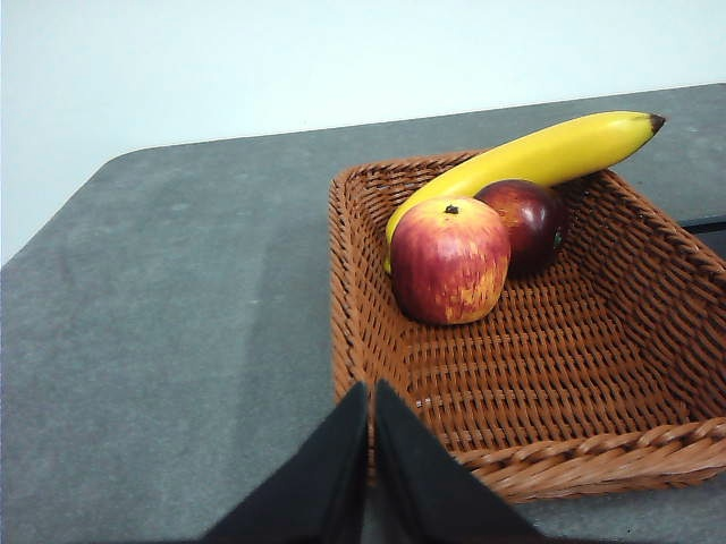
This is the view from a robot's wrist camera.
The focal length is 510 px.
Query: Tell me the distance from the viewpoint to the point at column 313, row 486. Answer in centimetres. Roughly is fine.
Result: 8
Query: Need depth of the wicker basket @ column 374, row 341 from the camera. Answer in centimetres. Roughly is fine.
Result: 25
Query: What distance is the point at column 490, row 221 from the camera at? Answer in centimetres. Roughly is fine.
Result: 29
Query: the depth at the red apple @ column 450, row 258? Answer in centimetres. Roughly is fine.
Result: 27
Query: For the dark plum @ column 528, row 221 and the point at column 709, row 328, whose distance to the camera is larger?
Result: dark plum @ column 528, row 221
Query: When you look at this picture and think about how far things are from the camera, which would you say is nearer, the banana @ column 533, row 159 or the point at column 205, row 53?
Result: banana @ column 533, row 159
